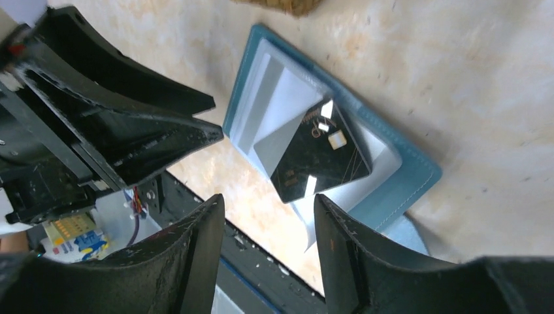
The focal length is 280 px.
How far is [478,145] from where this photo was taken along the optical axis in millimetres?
140

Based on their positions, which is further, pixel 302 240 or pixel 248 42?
pixel 302 240

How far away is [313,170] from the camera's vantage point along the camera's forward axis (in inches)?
7.73

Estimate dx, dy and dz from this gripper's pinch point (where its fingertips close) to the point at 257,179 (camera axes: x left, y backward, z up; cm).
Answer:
(1.4, -11.5, 0.1)

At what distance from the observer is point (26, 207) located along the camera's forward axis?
0.34m

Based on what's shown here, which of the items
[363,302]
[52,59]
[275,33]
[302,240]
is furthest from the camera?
[302,240]

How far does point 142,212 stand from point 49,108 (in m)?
0.36

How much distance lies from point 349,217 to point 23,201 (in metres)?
0.41

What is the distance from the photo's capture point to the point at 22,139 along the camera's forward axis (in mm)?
174

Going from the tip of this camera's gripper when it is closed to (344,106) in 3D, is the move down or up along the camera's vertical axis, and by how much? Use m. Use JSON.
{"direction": "up", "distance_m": 0.053}

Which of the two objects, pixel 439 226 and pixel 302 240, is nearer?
pixel 439 226

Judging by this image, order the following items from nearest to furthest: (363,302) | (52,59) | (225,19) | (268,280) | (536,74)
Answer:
(363,302)
(536,74)
(52,59)
(225,19)
(268,280)

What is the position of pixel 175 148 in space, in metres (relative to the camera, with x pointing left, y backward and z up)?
(0.077, -0.213, 0.008)

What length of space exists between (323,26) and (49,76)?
15.5 cm

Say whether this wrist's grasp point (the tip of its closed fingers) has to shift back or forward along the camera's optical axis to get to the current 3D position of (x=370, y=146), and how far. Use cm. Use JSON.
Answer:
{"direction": "forward", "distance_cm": 2.3}

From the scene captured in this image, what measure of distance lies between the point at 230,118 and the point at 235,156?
43mm

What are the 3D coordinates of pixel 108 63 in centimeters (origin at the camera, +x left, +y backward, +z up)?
(12.1, -20.1, 6.9)

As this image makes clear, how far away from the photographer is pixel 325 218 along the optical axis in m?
0.12

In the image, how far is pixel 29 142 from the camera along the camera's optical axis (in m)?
0.18

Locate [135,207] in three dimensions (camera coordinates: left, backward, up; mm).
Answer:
(247, -490, -84)

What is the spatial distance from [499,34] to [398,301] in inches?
5.12

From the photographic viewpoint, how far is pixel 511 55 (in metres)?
0.12

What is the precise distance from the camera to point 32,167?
0.36 metres

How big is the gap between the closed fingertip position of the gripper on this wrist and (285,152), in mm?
65

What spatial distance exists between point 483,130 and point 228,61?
0.19 metres

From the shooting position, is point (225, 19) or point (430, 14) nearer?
point (430, 14)

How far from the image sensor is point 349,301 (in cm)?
8.0
